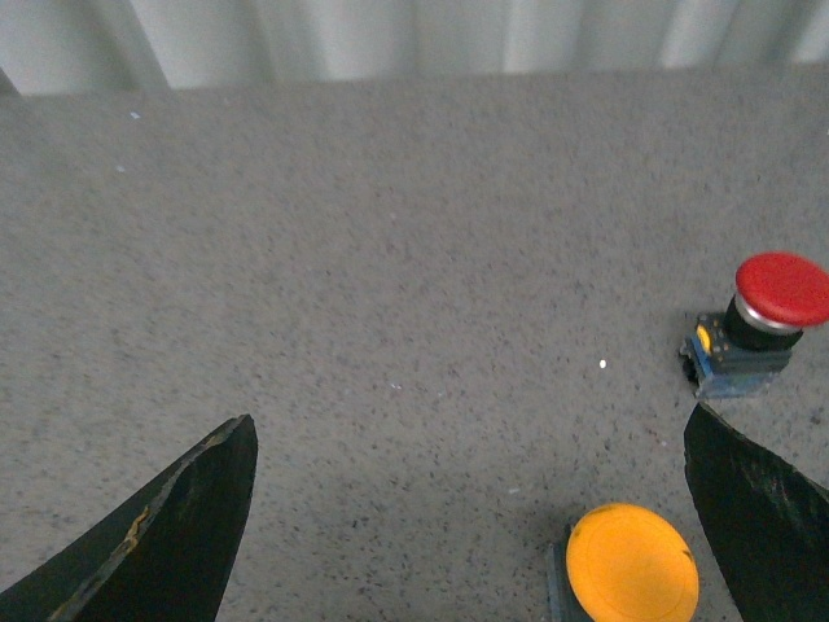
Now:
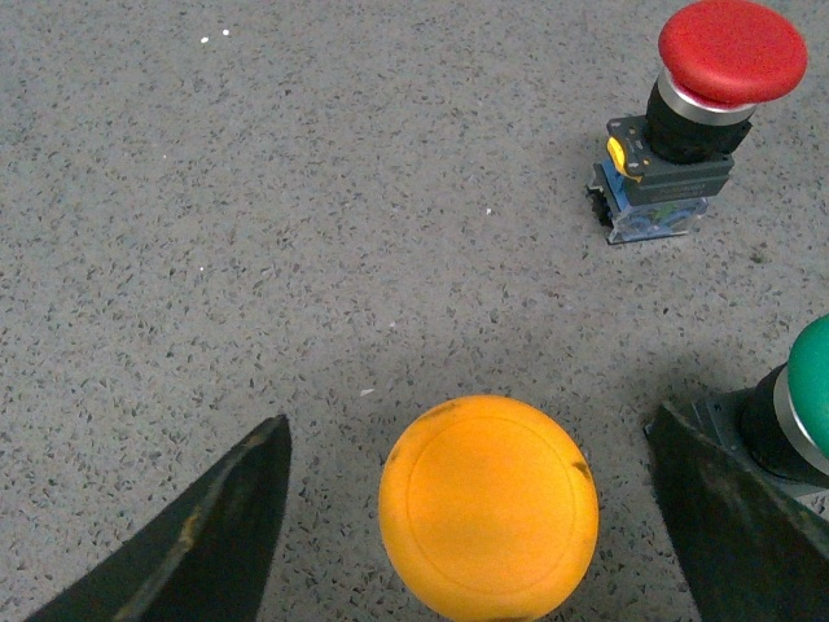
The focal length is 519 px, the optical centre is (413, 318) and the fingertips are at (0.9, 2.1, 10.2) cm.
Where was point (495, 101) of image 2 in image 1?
[607, 278]
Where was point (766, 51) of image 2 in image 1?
[812, 293]
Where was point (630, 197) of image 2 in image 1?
[713, 368]
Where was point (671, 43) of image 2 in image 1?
[744, 279]
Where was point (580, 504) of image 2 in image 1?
[688, 575]
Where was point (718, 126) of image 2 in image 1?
[778, 335]
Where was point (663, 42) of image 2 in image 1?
[739, 277]
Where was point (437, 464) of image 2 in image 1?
[605, 543]
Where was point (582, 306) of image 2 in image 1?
[674, 443]
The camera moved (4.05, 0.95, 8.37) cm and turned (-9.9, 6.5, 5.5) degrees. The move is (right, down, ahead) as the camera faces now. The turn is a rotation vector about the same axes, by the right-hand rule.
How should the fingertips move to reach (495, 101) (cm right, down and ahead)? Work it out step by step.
Match in image 1: (607, 278)
Lens distortion: small
Corrected for the turn = (607, 278) rotated by (9.9, -6.5, -5.5) degrees = (538, 173)
Parallax in y = 173 - 101 = 72 px
Pixels from centre = 173 - 318 = -145 px
Depth = (focal length × move down - pixels from centre × move ahead) / parallax = (519 × 0.95 - (-145) × 8.37) / 72 = (493.05 - (-1213.65)) / 72 = 1706.7 / 72 = 23.7 cm
Right of the camera = (x - centre x) × depth / focal length = (495 - 413) × 23.7 / 519 = 3.7 cm
Down from the camera = (y - centre y) × depth / focal length = (101 - 318) × 23.7 / 519 = -9.9 cm
Offset = (right, down, depth) - fingertips = (3.7, -9.9, 23.7) - (0.9, 2.1, 10.2) = (2.8, -12.0, 13.5) cm
Would closing now pinch that exact spot? no
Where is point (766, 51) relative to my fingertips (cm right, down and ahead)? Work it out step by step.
Match in image 1: (812, 293)
Lens distortion: small
Corrected for the turn = (812, 293) rotated by (9.9, -6.5, -5.5) degrees = (727, 173)
Parallax in y = 173 - 51 = 122 px
Pixels from centre = 173 - 318 = -145 px
Depth = (focal length × move down - pixels from centre × move ahead) / parallax = (519 × 0.95 - (-145) × 8.37) / 122 = (493.05 - (-1213.65)) / 122 = 1706.7 / 122 = 14.0 cm
Right of the camera ≈ 9.7 cm
Down from the camera ≈ -7.4 cm
Offset = (right, down, depth) - fingertips = (9.7, -7.4, 14.0) - (0.9, 2.1, 10.2) = (8.8, -9.5, 3.8) cm
Would closing now pinch that exact spot? no
